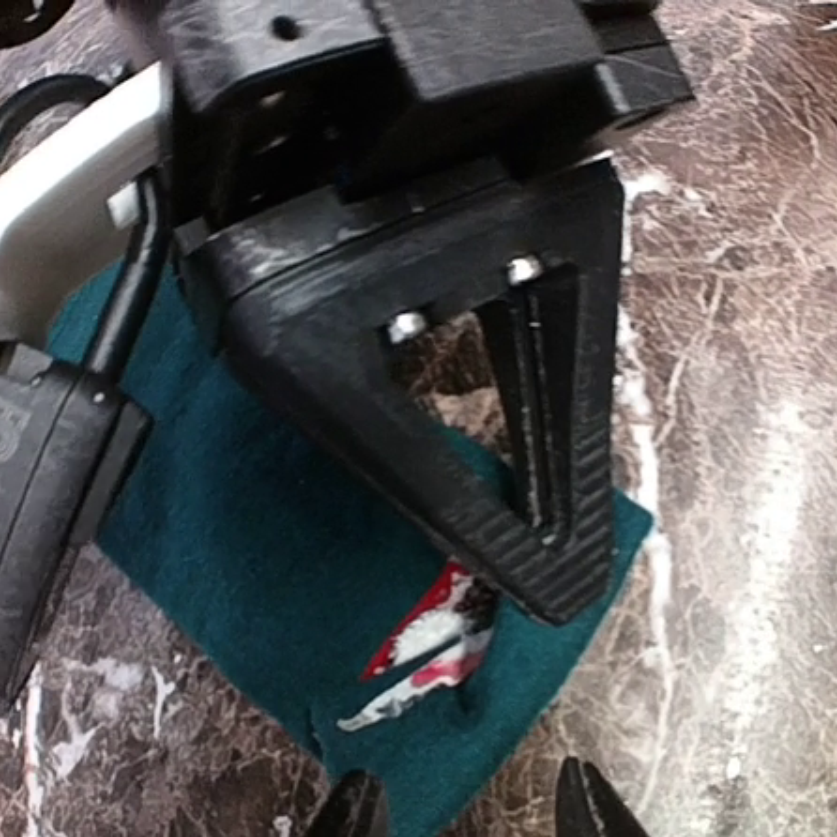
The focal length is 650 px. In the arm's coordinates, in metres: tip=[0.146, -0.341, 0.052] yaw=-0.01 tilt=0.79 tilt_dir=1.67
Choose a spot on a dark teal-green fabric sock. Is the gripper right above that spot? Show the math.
Dark teal-green fabric sock: pixel (271, 554)
Spot straight below the gripper: (490, 762)
Error right in the picture ~ -0.051 m
Error up in the picture ~ 0.046 m
Picture right, in the arm's axes = (cos(yaw), sin(yaw)) = (cos(-0.01), sin(-0.01)) = (1.000, -0.010)
Picture up, in the arm's axes = (-sin(yaw), cos(yaw)) = (0.010, 1.000)
Move = error right * picture right + error up * picture up = -0.051 * (1.000, -0.010) + 0.046 * (0.010, 1.000) = (-0.051, 0.047) m
Goal = tip + move = (0.146, -0.341) + (-0.051, 0.047) = (0.095, -0.294) m
Distance to move = sqrt((-0.051)**2 + 0.047**2) = 0.069 m
Lined up (within 0.02 m)? 0.069 >= 0.02, so no
